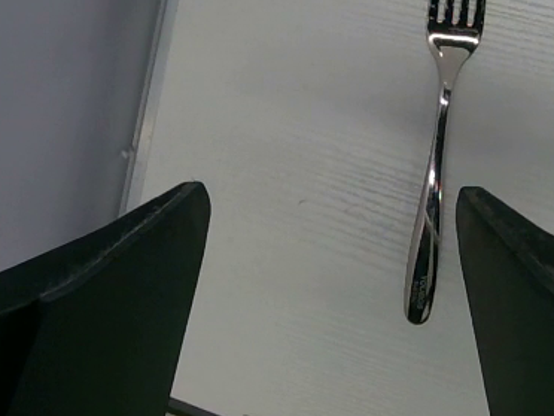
**Determine the left-right offset of the silver fork from the fingertips. (Unit: inches)**
2.0 inches to the right.

**How far ahead, along the approach direction, is the silver fork from the gripper fingers (inches)?**
5.0 inches.

